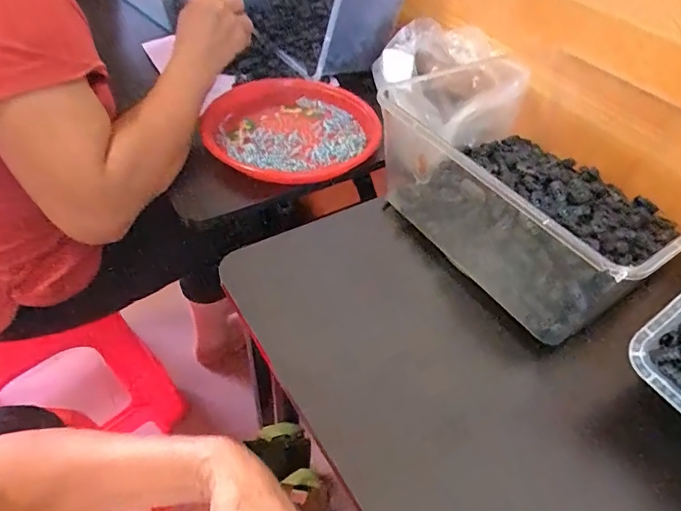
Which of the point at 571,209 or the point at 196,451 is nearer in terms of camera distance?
the point at 196,451

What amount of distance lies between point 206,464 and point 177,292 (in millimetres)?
935

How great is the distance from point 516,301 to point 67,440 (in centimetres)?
39.2

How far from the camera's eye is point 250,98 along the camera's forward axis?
2.449ft

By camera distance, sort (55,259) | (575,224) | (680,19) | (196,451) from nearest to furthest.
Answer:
(196,451) < (575,224) < (680,19) < (55,259)

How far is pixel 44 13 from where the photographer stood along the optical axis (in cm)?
53.3

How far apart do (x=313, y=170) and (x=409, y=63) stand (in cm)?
26.1

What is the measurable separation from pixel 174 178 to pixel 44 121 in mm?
147

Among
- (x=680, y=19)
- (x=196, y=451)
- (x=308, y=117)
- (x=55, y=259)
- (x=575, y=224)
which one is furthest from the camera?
(x=308, y=117)

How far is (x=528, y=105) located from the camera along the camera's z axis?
68.1cm

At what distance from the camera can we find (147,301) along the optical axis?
1.22 metres

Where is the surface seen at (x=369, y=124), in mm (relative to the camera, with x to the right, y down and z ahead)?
(44, -195, 705)

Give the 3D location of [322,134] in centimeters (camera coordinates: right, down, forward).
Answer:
(-2.6, -17.7, 68.9)

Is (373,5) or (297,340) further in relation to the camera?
(373,5)

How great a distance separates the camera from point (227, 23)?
2.198 ft

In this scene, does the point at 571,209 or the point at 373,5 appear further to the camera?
the point at 373,5

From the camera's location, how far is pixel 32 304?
644 mm

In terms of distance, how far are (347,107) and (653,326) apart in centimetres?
51.5

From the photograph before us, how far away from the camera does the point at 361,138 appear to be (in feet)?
2.25

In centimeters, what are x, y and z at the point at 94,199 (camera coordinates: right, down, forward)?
(-26.9, -6.1, 52.1)

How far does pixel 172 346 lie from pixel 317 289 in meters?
0.87

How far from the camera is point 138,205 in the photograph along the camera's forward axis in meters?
0.54

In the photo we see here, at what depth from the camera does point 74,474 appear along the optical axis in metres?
0.33
